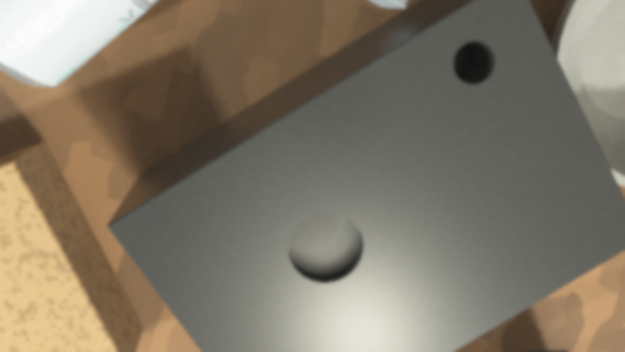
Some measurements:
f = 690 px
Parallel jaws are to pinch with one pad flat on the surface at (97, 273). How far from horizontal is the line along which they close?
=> 0°
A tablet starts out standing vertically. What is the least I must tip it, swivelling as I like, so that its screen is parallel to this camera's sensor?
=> 75°
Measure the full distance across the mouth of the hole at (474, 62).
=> 0.6 inches
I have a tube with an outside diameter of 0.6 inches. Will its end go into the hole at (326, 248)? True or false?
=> true
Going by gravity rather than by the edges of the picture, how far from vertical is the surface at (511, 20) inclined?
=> 90°
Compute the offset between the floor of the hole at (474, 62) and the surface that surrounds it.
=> 0.9 inches
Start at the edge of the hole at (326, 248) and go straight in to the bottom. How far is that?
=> 0.3 inches
